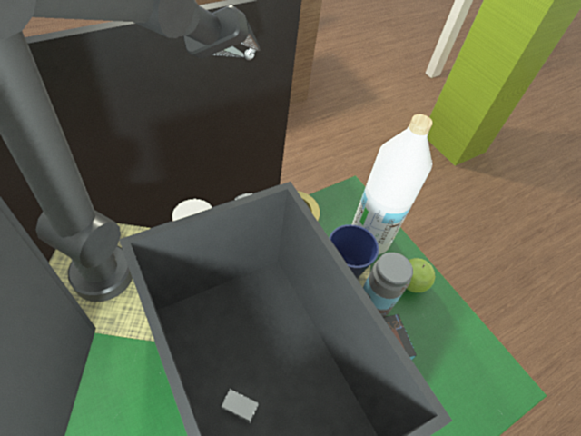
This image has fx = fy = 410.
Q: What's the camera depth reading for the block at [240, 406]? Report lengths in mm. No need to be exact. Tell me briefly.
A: Around 629 millimeters.
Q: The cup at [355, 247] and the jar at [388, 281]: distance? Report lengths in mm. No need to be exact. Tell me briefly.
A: About 157 millimeters.
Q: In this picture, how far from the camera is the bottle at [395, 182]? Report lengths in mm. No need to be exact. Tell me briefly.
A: Roughly 666 millimeters.
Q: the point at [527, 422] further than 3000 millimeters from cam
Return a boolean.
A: false
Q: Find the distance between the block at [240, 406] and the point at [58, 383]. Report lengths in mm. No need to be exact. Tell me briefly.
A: Best guess: 261 millimeters.
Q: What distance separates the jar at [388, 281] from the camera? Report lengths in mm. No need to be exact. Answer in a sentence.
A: It's about 650 millimeters away.
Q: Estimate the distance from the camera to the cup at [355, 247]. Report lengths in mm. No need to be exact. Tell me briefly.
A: Close to 798 millimeters.
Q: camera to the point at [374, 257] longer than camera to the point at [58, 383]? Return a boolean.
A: true
